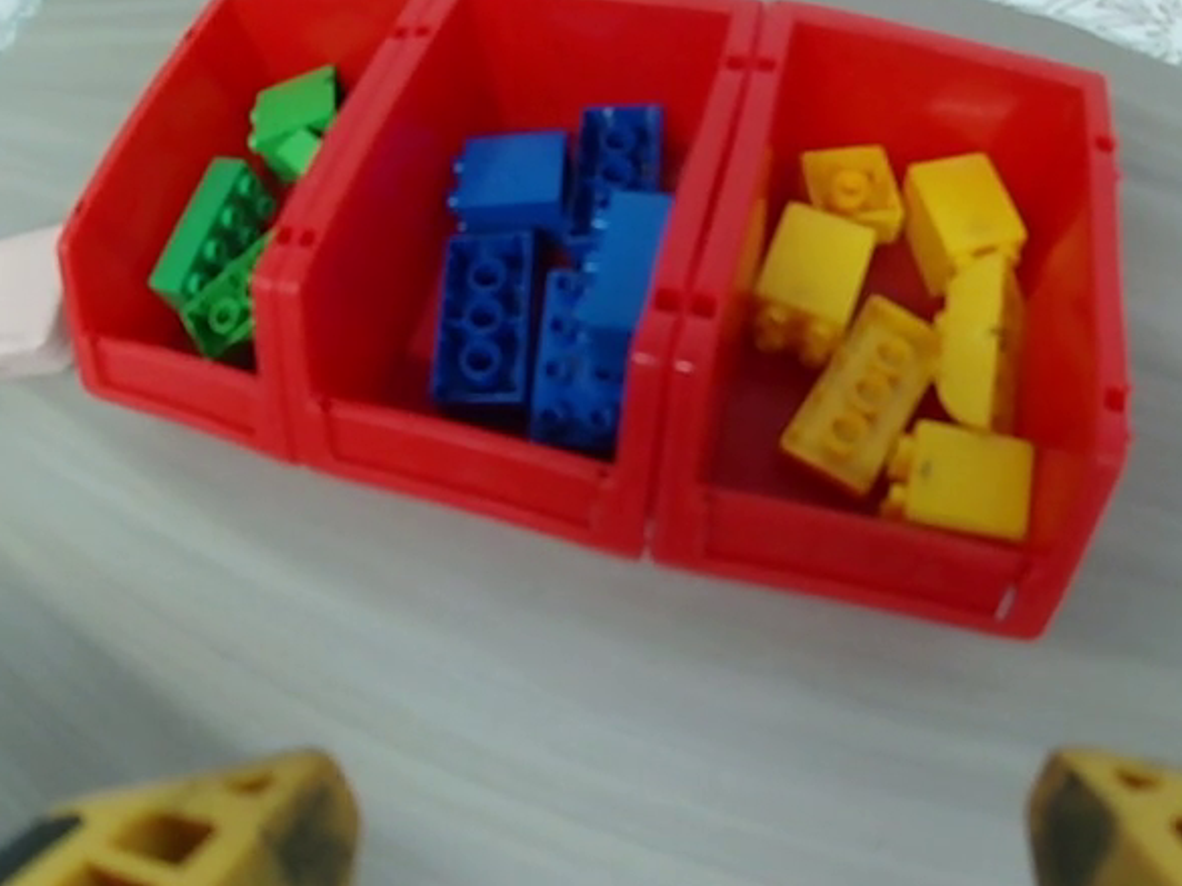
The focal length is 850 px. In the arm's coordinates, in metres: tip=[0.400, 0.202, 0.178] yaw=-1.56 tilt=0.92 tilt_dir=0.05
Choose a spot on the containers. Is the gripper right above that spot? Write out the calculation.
Containers: pixel (507, 469)
Where the gripper would land: (739, 782)
Offset right in the picture: about -0.064 m
Offset up in the picture: about 0.088 m
Picture right, in the arm's axes = (cos(yaw), sin(yaw)) = (cos(-1.56), sin(-1.56)) = (0.011, -1.000)
Picture up, in the arm's axes = (-sin(yaw), cos(yaw)) = (1.000, 0.011)
Move = offset right * picture right + offset up * picture up = -0.064 * (0.011, -1.000) + 0.088 * (1.000, 0.011) = (0.087, 0.065) m
New position = tip + move = (0.400, 0.202) + (0.087, 0.065) = (0.487, 0.267) m
Length of the move = sqrt(0.087^2 + 0.065^2) = 0.109 m
Lined up (within 0.02 m)? 0.109 >= 0.02, so no
